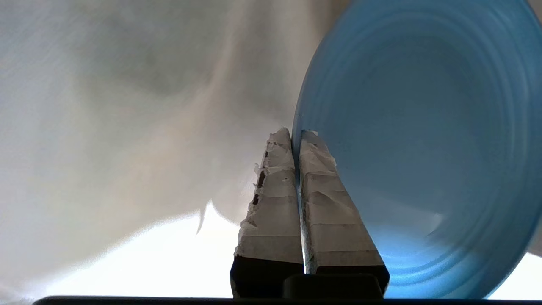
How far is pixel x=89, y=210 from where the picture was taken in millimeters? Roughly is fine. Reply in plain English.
Maybe 166 mm.
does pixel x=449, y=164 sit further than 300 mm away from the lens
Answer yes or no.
no
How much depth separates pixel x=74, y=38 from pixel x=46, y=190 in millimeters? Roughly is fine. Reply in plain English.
My estimate is 35 mm.
